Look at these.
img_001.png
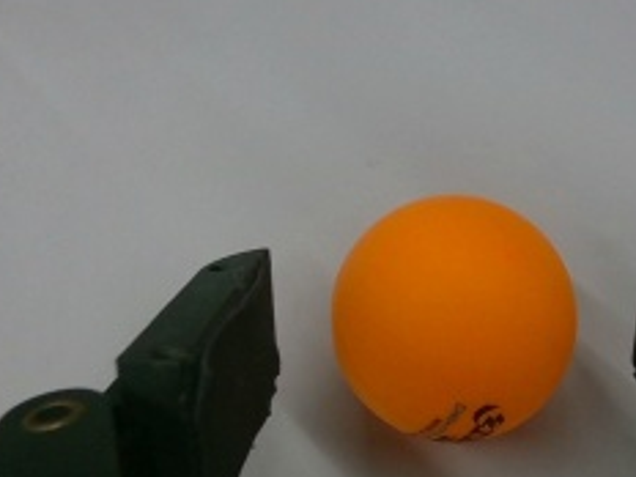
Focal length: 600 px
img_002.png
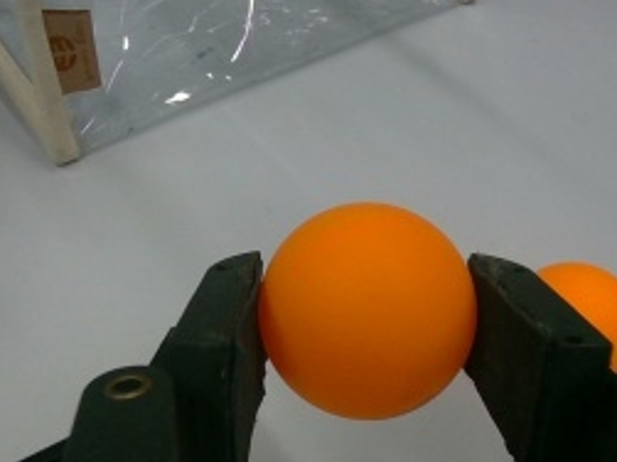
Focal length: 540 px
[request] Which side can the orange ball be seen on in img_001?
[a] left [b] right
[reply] b
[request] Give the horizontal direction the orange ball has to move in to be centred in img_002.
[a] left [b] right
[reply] a
